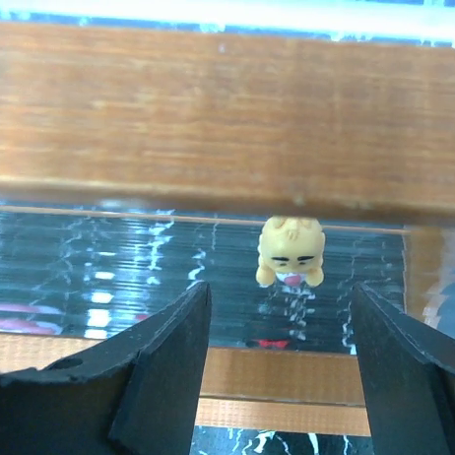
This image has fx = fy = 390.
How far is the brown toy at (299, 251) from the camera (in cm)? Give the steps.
Real size ~ 2.4 cm
Edge pixels: (258, 251), (322, 252)
Size in pixels = sqrt((322 - 258)**2 + (252 - 251)**2) = 64 px
Depth = focal length * real size / size in pixels = 390 * 2.4 / 64 = 14.6 cm
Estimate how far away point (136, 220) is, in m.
0.34
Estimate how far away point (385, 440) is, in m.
0.10
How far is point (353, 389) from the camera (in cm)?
16.2
